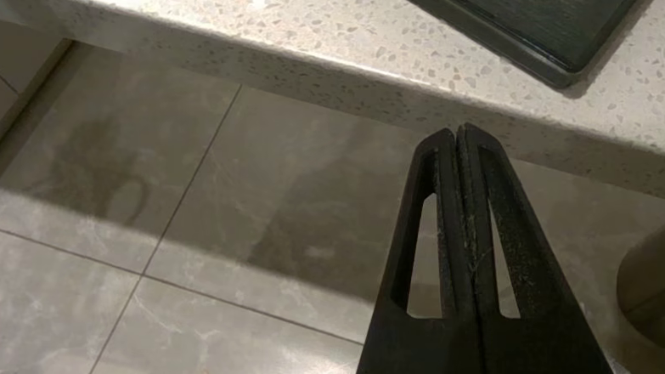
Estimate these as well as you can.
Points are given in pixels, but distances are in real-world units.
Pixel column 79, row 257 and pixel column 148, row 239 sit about 128 mm from each other.
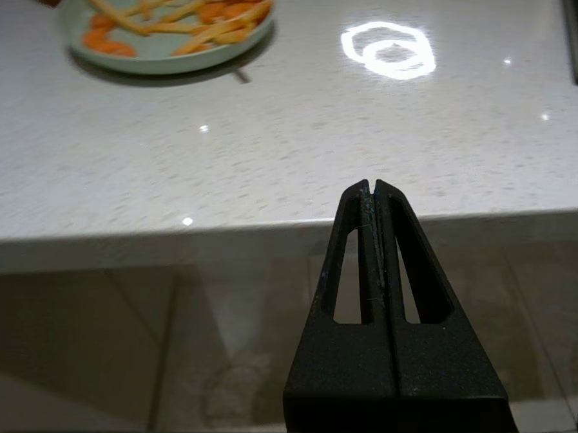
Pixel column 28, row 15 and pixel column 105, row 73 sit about 165 mm from each other.
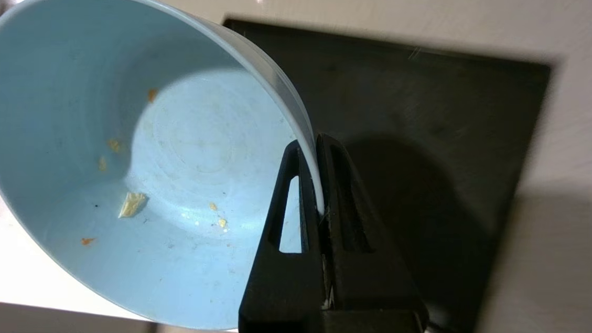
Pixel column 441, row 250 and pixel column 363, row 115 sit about 145 mm from each other.
